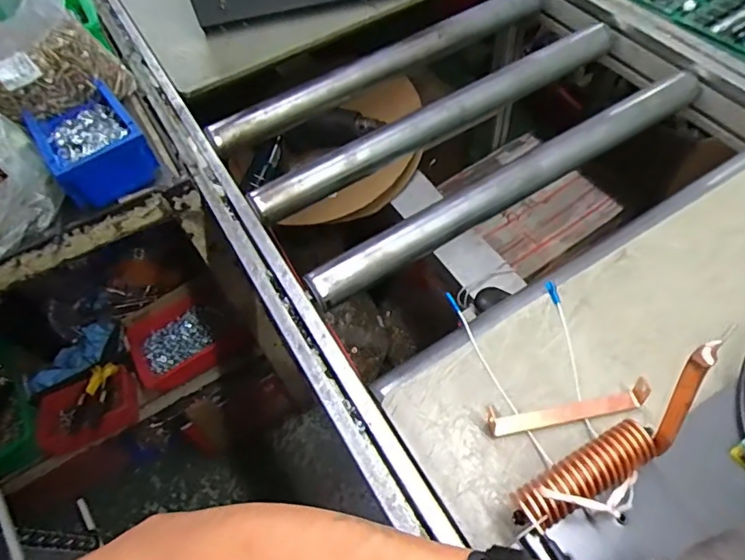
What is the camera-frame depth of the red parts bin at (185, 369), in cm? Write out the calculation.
Opposite edges: (152, 308), (186, 381)
Real span across the view ≈ 14.2 cm
Span in pixels = √((186 − 152)² + (381 − 308)²) = 81 px
Focal length ≈ 510 px
Depth = focal length × real span / span in pixels = 510 × 14.2 / 81 = 89.4 cm
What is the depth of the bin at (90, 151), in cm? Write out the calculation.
Opposite edges: (94, 79), (149, 185)
Real span across the view ≈ 13.8 cm
Span in pixels = √((149 − 94)² + (185 − 79)²) = 119 px
Depth = focal length × real span / span in pixels = 510 × 13.8 / 119 = 59.1 cm
